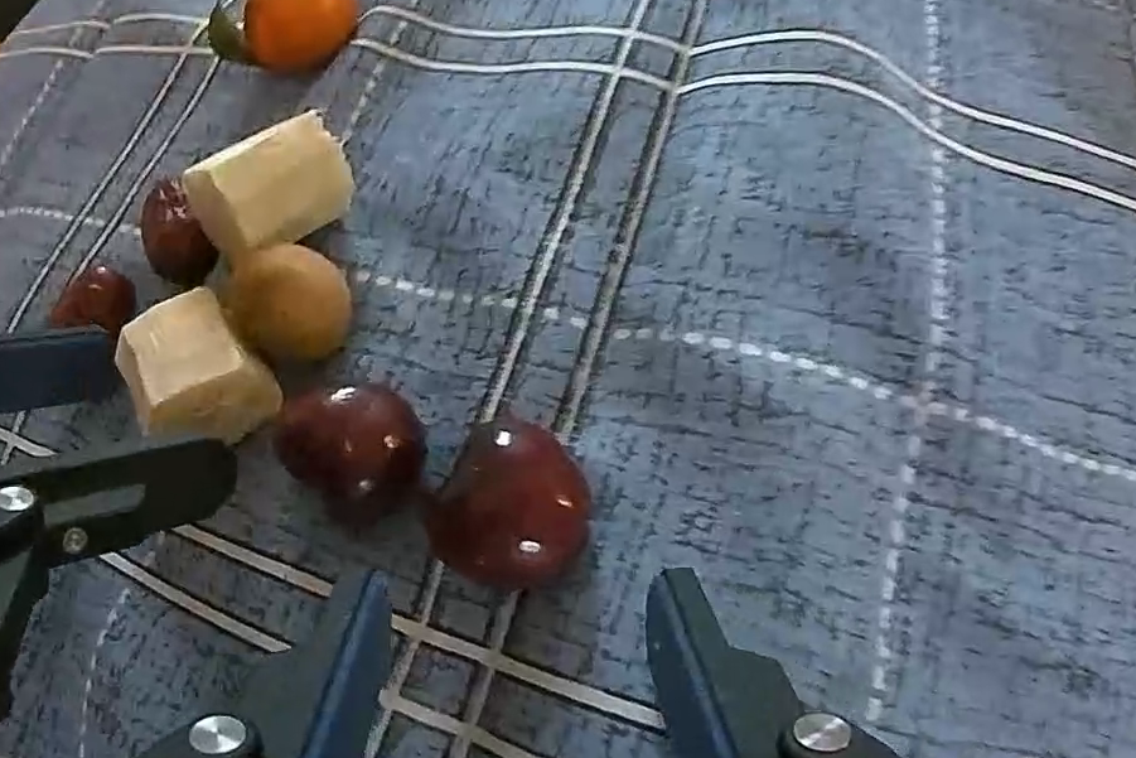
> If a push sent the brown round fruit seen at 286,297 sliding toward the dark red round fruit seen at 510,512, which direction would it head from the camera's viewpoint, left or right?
right
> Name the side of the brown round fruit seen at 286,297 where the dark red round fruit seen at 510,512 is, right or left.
right
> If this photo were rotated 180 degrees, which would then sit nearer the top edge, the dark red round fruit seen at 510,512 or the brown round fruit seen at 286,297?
the dark red round fruit
